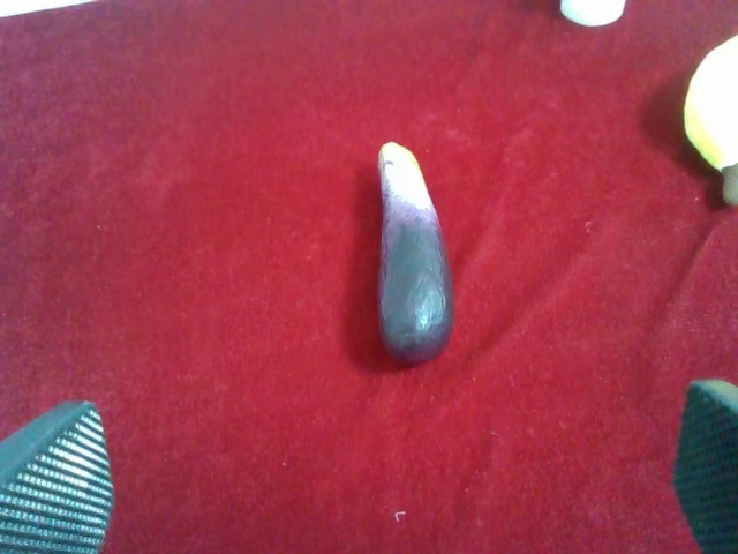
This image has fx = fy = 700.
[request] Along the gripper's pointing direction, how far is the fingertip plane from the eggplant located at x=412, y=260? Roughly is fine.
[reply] 10 inches
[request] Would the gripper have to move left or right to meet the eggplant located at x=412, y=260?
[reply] Right
